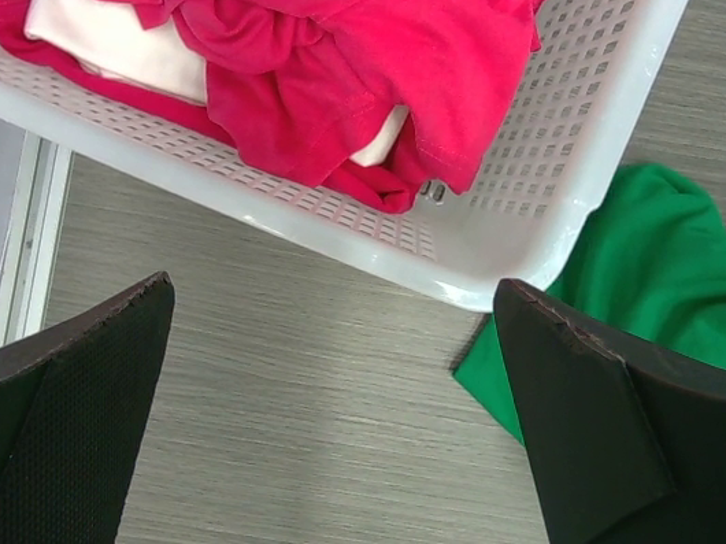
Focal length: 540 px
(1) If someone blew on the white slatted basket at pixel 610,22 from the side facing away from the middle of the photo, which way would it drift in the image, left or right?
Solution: Left.
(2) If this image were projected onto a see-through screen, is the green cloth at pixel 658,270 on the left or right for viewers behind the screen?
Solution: Left.
